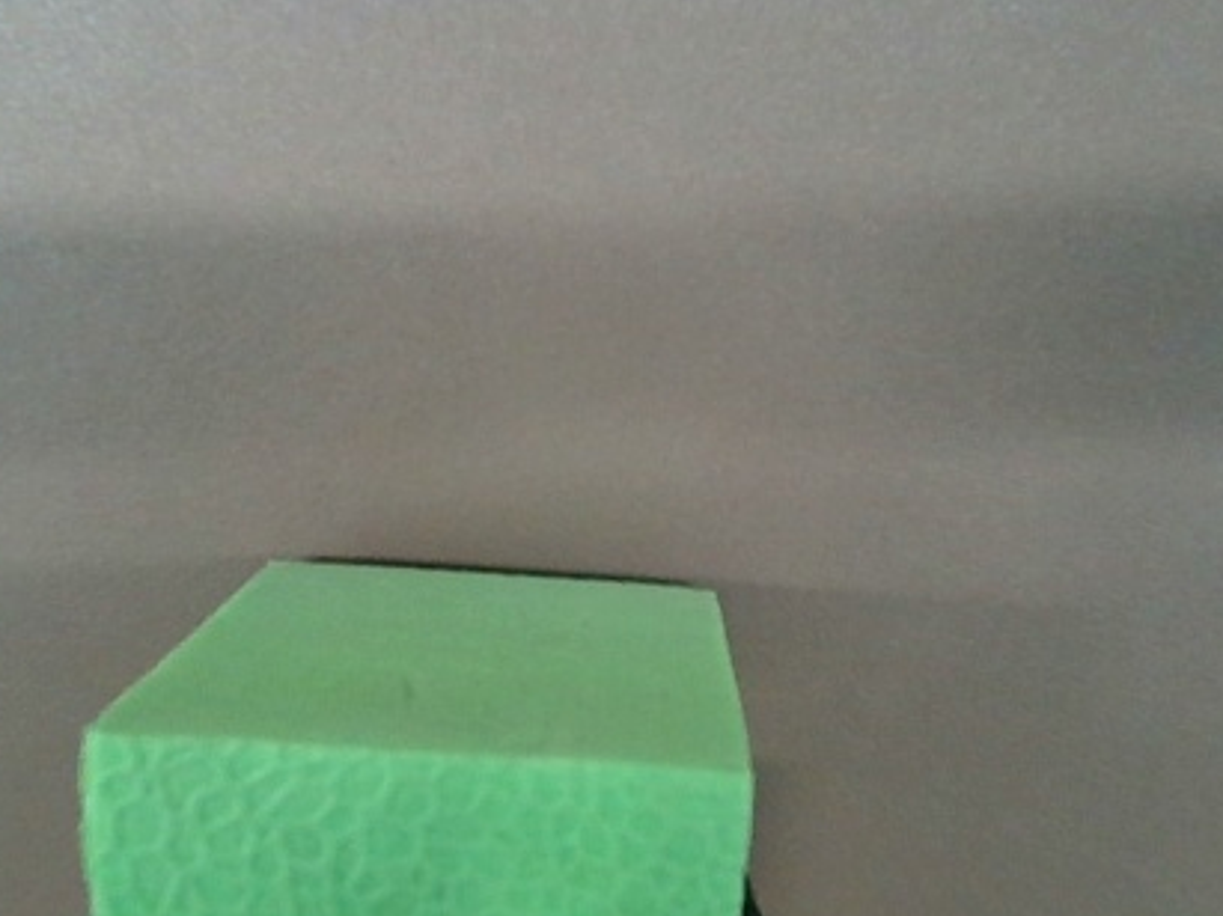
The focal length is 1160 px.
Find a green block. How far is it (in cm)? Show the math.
Position in the image: (391, 774)
Endpoints: (86, 774), (748, 809)
Size in the image = sqrt((748 - 86)**2 + (809 - 774)**2) = 663 px
True size ~ 6.2 cm
Depth = focal length * true size / size in the image = 1160 * 6.2 / 663 = 10.8 cm
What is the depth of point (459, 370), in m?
0.153
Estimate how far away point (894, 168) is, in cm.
14.2
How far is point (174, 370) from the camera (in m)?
0.155
